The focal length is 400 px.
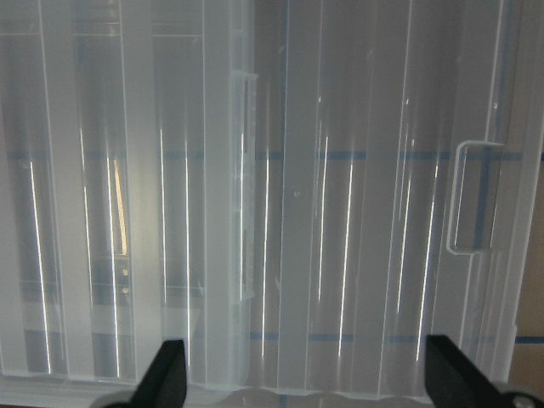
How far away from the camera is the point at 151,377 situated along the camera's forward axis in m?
0.12

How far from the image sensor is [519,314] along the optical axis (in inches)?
20.37

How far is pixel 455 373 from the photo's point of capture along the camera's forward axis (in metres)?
0.12

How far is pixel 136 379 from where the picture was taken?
43.4 cm

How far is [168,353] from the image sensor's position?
133 millimetres

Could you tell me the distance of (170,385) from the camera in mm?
125

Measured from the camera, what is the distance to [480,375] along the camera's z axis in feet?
0.38

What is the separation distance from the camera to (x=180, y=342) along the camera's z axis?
0.466 ft

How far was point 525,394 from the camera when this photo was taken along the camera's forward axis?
10.2 centimetres
